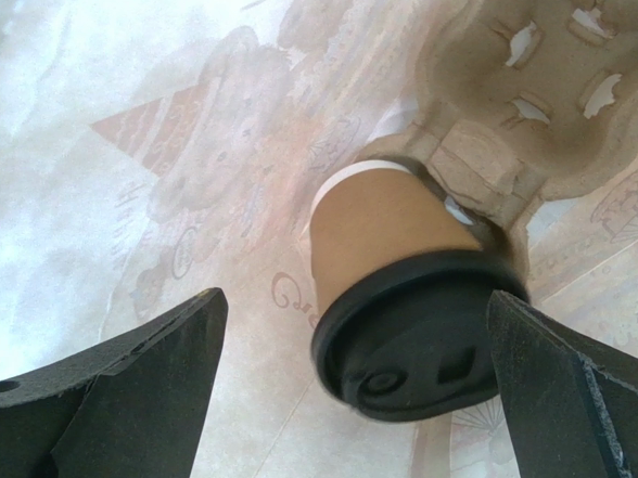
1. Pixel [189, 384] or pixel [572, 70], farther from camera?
pixel [572, 70]
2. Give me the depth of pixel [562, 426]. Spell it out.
ninety-one millimetres
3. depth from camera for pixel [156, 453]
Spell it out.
one hundred two millimetres
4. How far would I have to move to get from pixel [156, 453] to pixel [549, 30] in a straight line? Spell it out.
two hundred forty-two millimetres
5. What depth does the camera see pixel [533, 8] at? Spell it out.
two hundred twenty-one millimetres
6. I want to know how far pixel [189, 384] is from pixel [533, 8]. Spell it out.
two hundred twenty-seven millimetres
